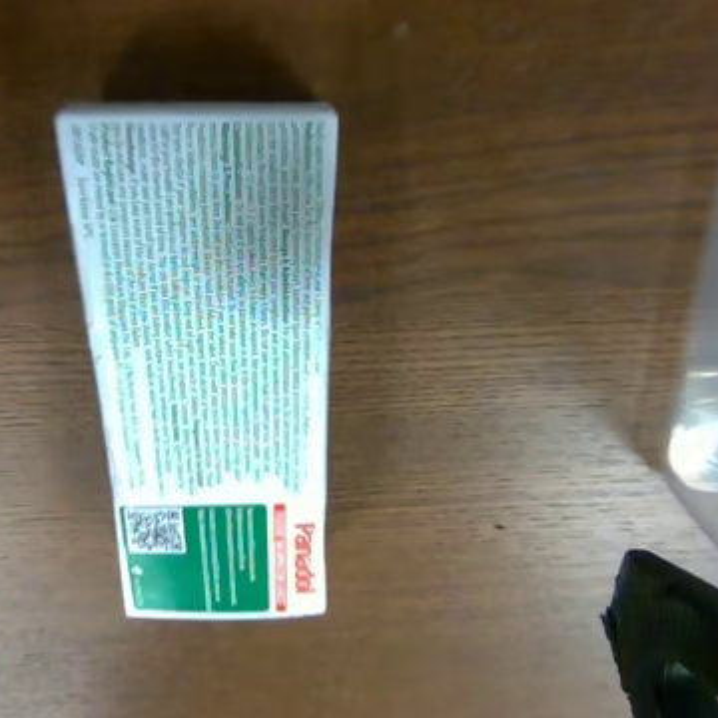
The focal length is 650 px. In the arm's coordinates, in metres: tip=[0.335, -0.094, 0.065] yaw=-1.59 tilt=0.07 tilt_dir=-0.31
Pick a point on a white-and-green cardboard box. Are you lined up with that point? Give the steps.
White-and-green cardboard box: pixel (208, 359)
Spot straight below the gripper: (296, 427)
Gap right in the picture: about -0.018 m
Gap up in the picture: about 0.017 m
Picture right, in the arm's axes = (cos(yaw), sin(yaw)) = (cos(-1.59), sin(-1.59)) = (-0.019, -1.000)
Picture up, in the arm's axes = (-sin(yaw), cos(yaw)) = (1.000, -0.019)
Move = gap right * picture right + gap up * picture up = -0.018 * (-0.019, -1.000) + 0.017 * (1.000, -0.019) = (0.017, 0.018) m
Target = tip + move = (0.335, -0.094) + (0.017, 0.018) = (0.352, -0.076) m
Distance to move = sqrt(0.017^2 + 0.018^2) = 0.025 m
Lined up (within 0.02 m)? 0.025 >= 0.02, so no
